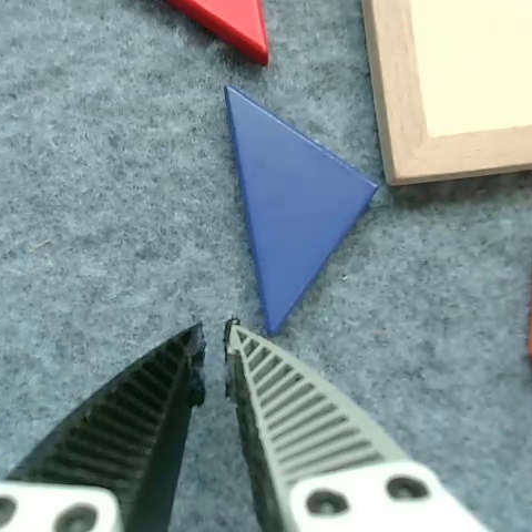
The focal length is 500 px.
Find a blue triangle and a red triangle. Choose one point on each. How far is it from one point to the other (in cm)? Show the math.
Blue triangle: pixel (304, 196), depth ≈ 12.6 cm
Red triangle: pixel (235, 21), depth ≈ 12.9 cm
Difference across the image ≈ 4.9 cm
Depth difference = 12.9 − 12.6 = 0.3 cm
Distance = √(difference across the image² + depth difference²) = √(4.9² + 0.3²) = 4.9 cm
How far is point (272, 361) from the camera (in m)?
0.109
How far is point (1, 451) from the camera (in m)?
0.134
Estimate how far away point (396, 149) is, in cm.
12.6
